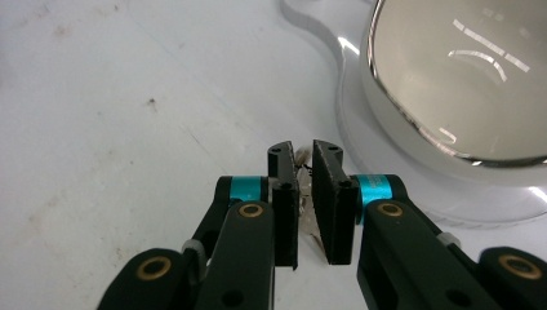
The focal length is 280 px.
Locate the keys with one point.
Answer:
(305, 194)

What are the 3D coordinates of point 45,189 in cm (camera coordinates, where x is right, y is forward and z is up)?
(-16.9, 20.7, -2.6)

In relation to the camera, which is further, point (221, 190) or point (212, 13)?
point (212, 13)

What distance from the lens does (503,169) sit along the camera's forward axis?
0.380ft

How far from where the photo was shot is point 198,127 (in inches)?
8.45

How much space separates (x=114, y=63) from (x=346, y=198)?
0.801 feet

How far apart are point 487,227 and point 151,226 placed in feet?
0.724

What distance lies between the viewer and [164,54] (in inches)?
9.40

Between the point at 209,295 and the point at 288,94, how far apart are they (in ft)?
0.603

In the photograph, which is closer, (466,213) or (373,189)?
(373,189)

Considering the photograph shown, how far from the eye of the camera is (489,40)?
0.579 ft

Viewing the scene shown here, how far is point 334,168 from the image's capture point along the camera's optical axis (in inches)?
3.40

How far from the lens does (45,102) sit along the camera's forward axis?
23.2 centimetres

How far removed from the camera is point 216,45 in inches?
9.34

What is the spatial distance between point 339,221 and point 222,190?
36 millimetres

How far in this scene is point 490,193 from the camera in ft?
0.541

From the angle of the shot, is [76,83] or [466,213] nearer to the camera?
[466,213]

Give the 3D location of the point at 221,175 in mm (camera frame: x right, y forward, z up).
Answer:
(-37, 201, -15)
